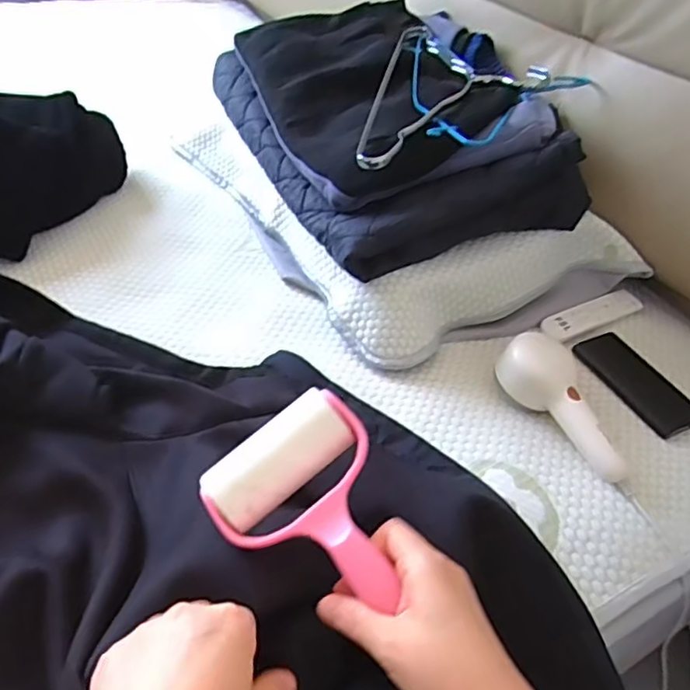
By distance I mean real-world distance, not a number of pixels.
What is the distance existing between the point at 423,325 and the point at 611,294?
11.44 inches

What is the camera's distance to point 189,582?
39.3 centimetres

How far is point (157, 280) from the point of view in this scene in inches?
30.92

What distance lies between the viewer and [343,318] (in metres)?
0.70

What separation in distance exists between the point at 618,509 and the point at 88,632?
45.9 cm

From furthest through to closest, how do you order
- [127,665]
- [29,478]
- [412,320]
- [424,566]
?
[412,320], [29,478], [424,566], [127,665]

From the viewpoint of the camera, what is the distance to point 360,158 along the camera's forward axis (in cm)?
63.3

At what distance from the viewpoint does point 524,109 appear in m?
0.72

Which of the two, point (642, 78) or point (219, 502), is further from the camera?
point (642, 78)

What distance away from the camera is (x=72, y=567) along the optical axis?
1.401 feet

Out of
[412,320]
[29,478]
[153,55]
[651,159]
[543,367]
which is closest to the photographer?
[29,478]

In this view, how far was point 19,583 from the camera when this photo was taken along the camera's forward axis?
0.42m

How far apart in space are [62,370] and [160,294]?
0.726ft

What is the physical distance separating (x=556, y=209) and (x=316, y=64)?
40.4cm

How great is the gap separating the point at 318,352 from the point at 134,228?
0.35 metres

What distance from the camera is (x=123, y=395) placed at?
0.57 m

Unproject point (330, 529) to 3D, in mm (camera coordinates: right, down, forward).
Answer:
(-9, 117, 390)

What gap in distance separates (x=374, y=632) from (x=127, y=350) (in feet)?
1.39

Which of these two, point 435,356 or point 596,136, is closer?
point 435,356

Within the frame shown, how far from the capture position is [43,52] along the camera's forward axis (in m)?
1.38

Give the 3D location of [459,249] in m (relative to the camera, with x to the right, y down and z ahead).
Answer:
(0.135, -0.112, 0.727)

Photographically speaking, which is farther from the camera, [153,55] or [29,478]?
[153,55]

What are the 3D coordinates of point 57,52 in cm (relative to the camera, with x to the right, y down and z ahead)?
(-64.7, -65.7, 138.4)
